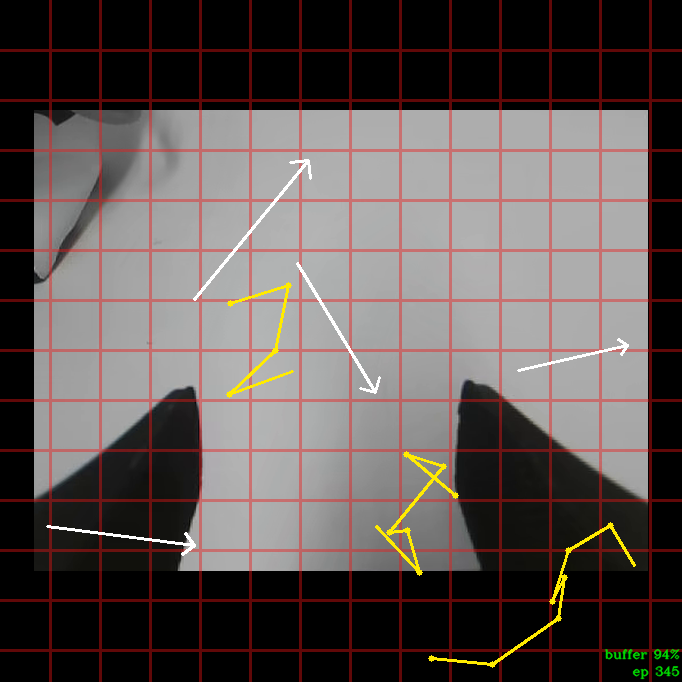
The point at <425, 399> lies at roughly 36cm from the camera.
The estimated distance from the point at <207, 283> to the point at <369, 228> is 13cm.
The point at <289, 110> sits 53cm from the camera.
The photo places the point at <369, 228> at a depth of 44cm.
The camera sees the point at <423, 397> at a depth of 36cm.
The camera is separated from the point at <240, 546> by 32cm.
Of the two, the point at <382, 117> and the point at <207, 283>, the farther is the point at <382, 117>.
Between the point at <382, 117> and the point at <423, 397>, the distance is 29cm.
